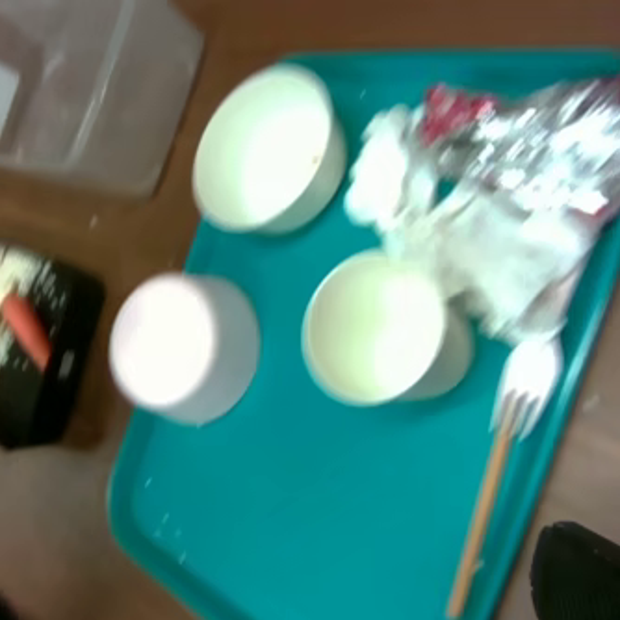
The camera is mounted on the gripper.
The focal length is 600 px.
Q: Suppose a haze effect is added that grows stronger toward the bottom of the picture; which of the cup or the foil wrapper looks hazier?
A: the cup
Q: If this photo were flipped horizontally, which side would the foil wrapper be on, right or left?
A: left
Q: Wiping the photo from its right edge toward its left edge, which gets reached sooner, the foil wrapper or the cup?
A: the foil wrapper
